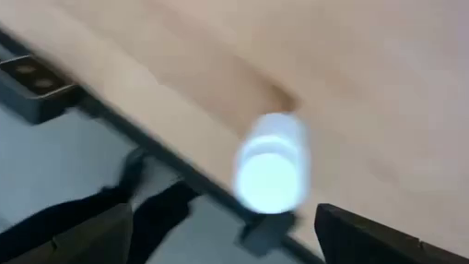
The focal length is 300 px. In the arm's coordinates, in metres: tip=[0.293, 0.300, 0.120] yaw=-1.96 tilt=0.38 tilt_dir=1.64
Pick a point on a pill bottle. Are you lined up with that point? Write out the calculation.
Pill bottle: at (271, 164)
Spot straight below the gripper: (250, 149)
Gap right in the image: about 0.012 m
Gap up in the image: about -0.003 m
Image right, in the arm's axes = (cos(yaw), sin(yaw)) = (cos(-1.96), sin(-1.96)) = (-0.379, -0.925)
Image up, in the arm's axes = (-sin(yaw), cos(yaw)) = (0.925, -0.379)
Move = gap right * image right + gap up * image up = 0.012 * (-0.379, -0.925) + (-0.003) * (0.925, -0.379) = (-0.007, -0.010) m
Target = tip + move = (0.293, 0.300) + (-0.007, -0.010) = (0.286, 0.290) m
Distance to move = sqrt((-0.007)^2 + (-0.010)^2) = 0.012 m
Lined up (within 0.02 m)? 0.012 < 0.02, so yes
